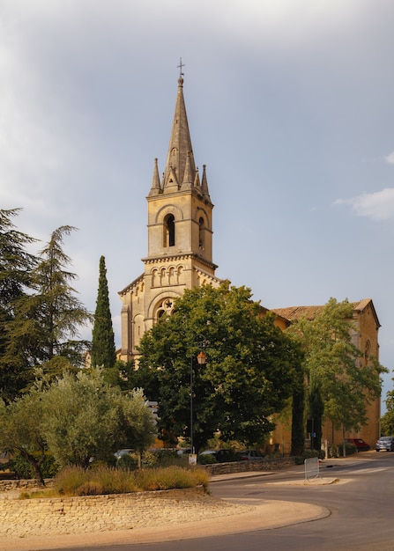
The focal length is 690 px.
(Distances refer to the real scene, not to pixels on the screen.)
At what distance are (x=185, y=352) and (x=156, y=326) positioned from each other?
2557 millimetres

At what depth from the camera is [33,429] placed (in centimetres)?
2138

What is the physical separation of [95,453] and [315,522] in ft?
22.3

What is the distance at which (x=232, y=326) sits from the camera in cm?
3906

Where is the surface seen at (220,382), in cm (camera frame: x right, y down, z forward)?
(130, 584, 3769)

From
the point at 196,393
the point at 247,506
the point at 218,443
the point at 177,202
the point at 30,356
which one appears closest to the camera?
the point at 247,506

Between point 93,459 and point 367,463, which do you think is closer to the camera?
point 93,459

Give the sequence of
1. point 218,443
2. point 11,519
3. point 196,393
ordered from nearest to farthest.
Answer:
point 11,519, point 196,393, point 218,443

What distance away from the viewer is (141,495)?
17453 mm

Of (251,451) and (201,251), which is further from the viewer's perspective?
(201,251)

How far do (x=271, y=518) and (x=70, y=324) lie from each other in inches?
646

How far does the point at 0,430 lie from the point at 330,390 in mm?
36859

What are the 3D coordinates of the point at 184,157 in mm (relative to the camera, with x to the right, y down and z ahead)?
(-1105, -10539, 61875)

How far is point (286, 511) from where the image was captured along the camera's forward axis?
61.4 ft

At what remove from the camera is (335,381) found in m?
54.7

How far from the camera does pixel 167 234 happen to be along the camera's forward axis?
60.5 meters

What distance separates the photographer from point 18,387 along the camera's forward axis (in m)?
31.2

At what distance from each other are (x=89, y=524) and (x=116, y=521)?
649 millimetres

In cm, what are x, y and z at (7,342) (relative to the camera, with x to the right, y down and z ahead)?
(-827, 294, 3016)

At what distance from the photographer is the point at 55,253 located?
107ft

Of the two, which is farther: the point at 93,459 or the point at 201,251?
the point at 201,251

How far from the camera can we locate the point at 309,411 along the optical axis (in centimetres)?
5222

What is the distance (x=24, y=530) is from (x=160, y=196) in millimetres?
46269
